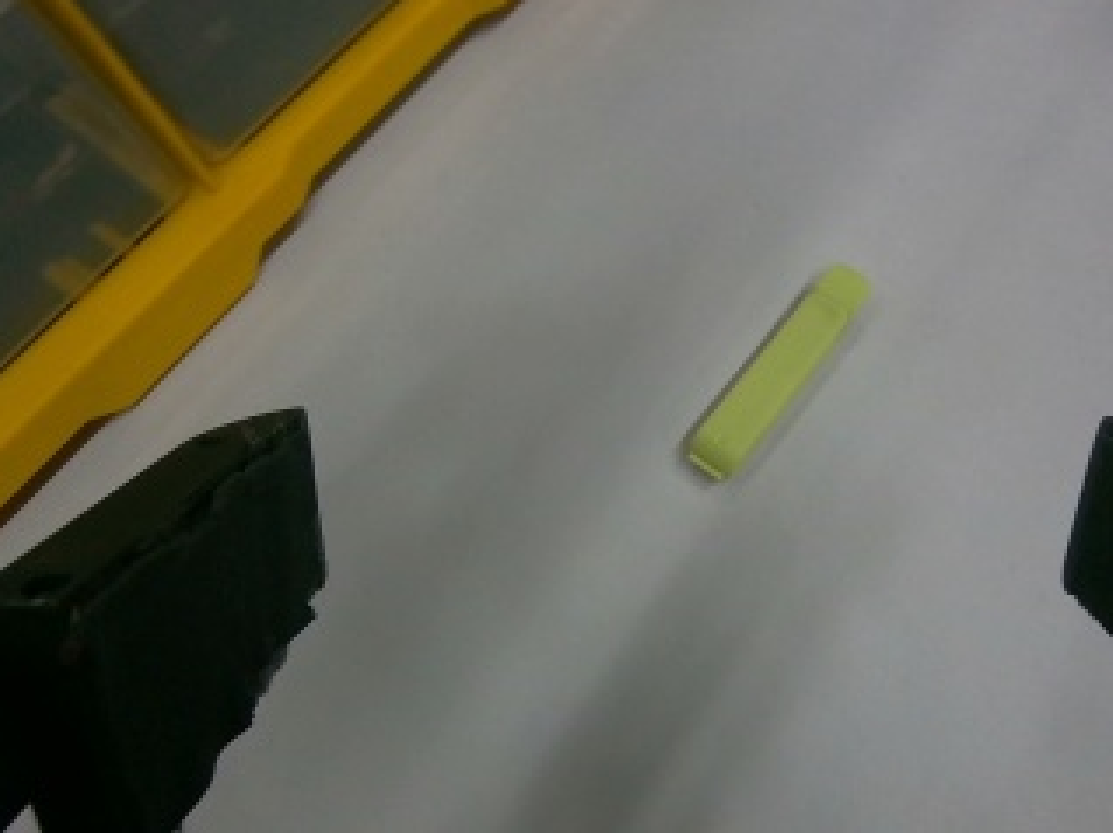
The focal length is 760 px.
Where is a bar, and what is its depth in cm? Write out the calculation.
Pixel: (778, 369)
Endpoints: (701, 471), (858, 274)
Size in the image = sqrt((858 - 701)**2 + (471 - 274)**2) = 252 px
True size ~ 6.9 cm
Depth = focal length * true size / size in the image = 760 * 6.9 / 252 = 20.8 cm
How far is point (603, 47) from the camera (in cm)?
25.1
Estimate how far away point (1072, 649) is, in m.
0.178
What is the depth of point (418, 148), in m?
0.238
